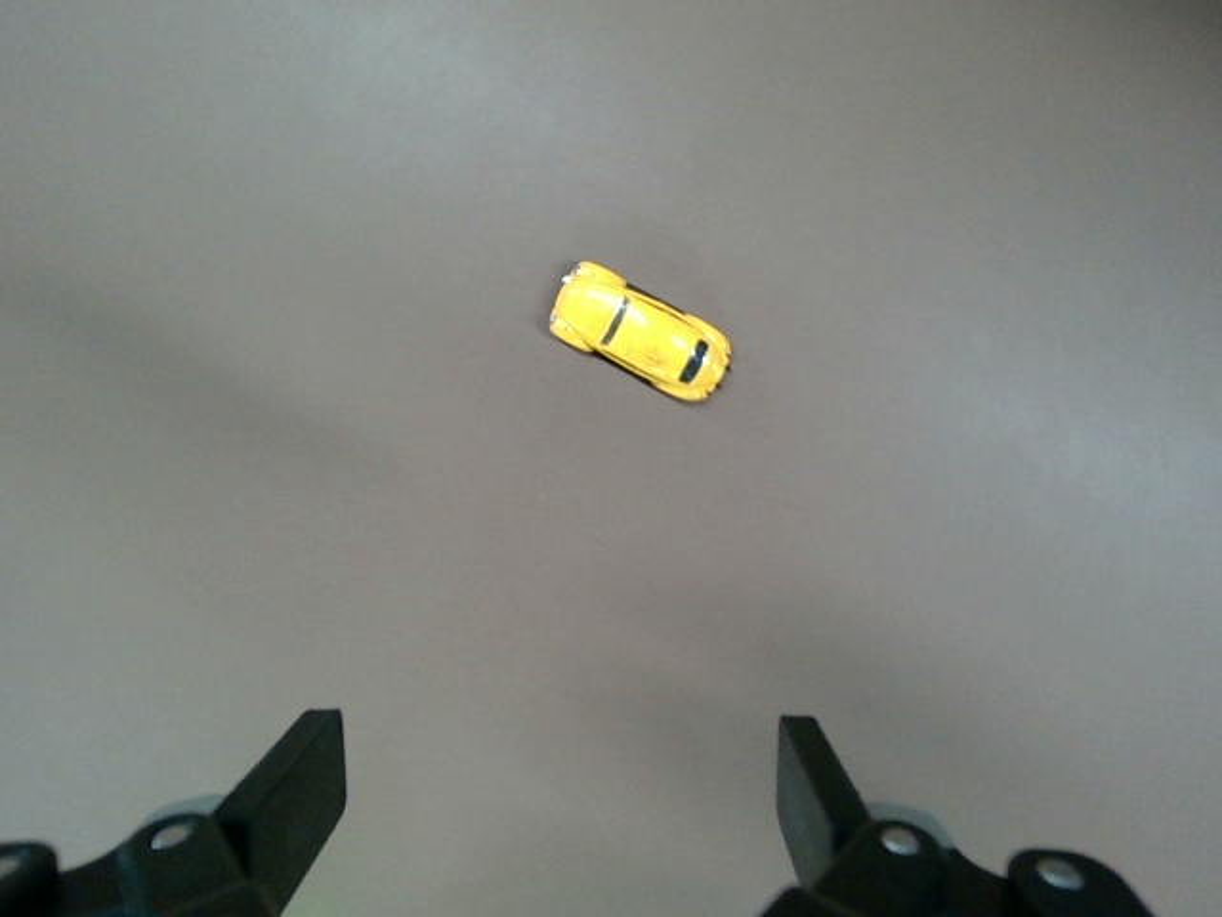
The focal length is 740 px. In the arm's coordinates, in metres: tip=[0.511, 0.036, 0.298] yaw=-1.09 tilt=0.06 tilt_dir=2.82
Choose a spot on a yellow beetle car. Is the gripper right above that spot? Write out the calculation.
Yellow beetle car: pixel (604, 316)
Where the gripper would land: (614, 482)
Error right in the picture ≈ -0.003 m
Error up in the picture ≈ 0.100 m
Picture right, in the arm's axes = (cos(yaw), sin(yaw)) = (cos(-1.09), sin(-1.09)) = (0.462, -0.887)
Picture up, in the arm's axes = (-sin(yaw), cos(yaw)) = (0.887, 0.462)
Move = error right × picture right + error up × picture up = -0.003 × (0.462, -0.887) + 0.100 × (0.887, 0.462) = (0.087, 0.049) m
New position = tip + move = (0.511, 0.036) + (0.087, 0.049) = (0.598, 0.085) m
Length of the move = √(0.087² + 0.049²) = 0.100 m
Lined up (within 0.02 m)? 0.100 ≥ 0.02, so no
